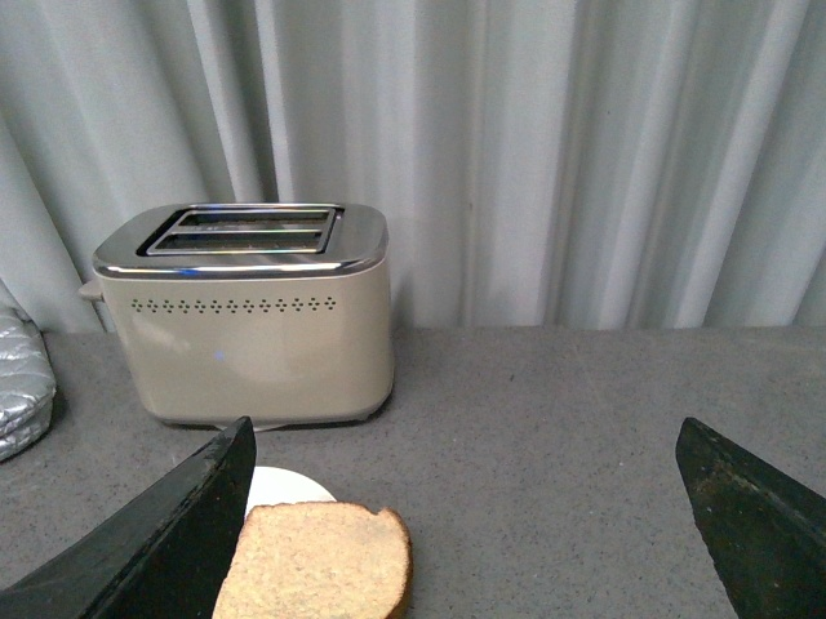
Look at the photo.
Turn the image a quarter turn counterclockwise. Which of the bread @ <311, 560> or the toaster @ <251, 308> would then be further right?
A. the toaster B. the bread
B
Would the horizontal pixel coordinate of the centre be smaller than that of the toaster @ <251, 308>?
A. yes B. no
B
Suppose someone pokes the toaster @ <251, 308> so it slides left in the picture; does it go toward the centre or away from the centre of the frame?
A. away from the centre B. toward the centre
A
